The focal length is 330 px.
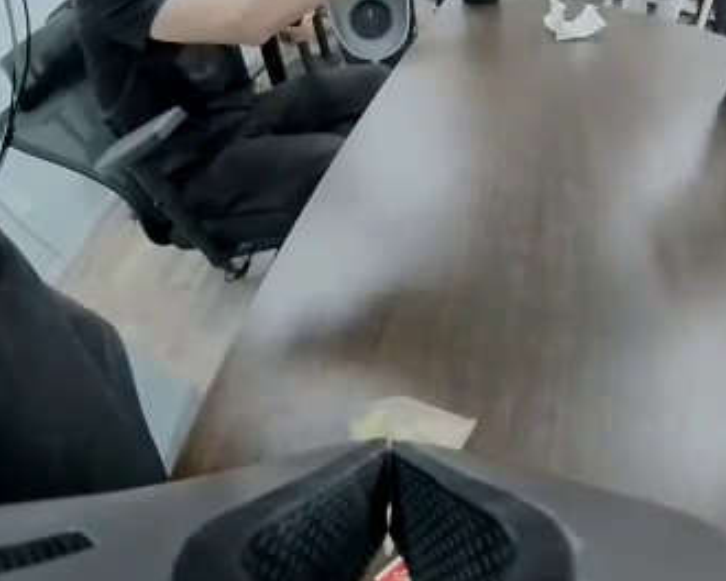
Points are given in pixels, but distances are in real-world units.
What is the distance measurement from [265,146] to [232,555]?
0.687m

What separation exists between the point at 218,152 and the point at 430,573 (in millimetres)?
740

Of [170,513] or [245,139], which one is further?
[245,139]

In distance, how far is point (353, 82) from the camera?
0.720m

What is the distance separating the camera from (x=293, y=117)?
690mm

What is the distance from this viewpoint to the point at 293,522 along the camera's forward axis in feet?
0.215

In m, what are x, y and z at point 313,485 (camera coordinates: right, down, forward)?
(-0.013, 0.048, 0.076)

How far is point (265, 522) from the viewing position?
0.197 feet

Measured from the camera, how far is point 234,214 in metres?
0.666

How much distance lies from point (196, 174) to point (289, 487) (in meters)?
0.709

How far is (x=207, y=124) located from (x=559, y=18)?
2.147 ft

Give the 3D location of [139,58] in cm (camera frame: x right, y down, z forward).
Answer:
(-39.7, -39.7, 46.1)

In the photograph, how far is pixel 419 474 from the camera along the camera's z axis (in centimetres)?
8.6

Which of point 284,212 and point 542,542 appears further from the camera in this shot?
point 284,212

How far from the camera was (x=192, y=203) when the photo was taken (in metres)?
0.651

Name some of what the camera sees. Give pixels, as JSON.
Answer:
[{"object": "bench", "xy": [621, 302]}]

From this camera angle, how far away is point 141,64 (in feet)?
1.547
